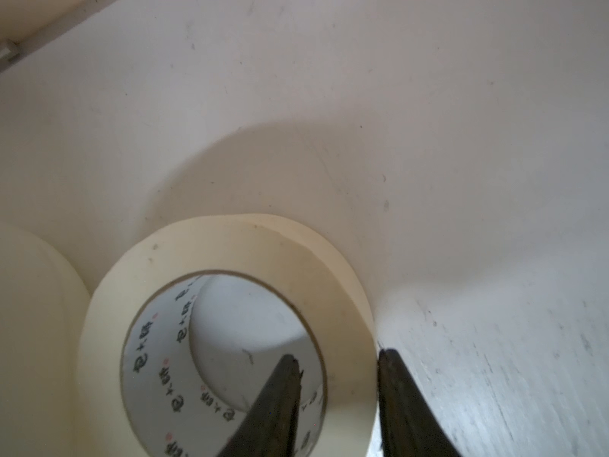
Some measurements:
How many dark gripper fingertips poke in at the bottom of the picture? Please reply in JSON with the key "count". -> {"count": 2}
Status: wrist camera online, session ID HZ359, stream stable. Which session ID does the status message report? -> The session ID is HZ359.
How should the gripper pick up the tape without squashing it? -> Pinch the ring's wall gently, with one finger inside the hole and the other outside.
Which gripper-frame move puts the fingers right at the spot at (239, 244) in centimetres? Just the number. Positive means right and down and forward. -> (-3.2, -4.3, 1.2)
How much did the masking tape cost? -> The photo can't tell me that.
